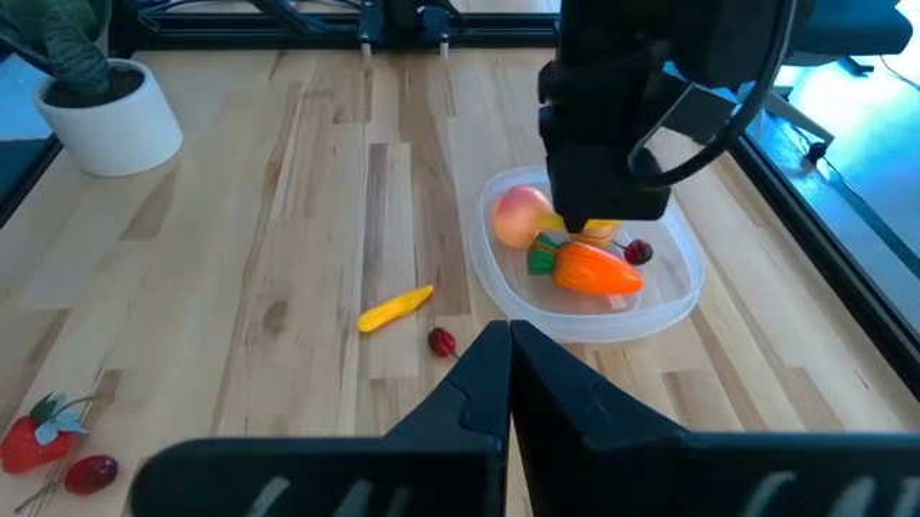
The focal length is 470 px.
Which side of the carrot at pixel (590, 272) is the midpoint between the carrot and the small red cherry at pixel (442, 343), left or right? Left.
If a robot asked for the rightmost of the carrot and the small red cherry at pixel (442, 343) picked the carrot, did it make a mistake? No.
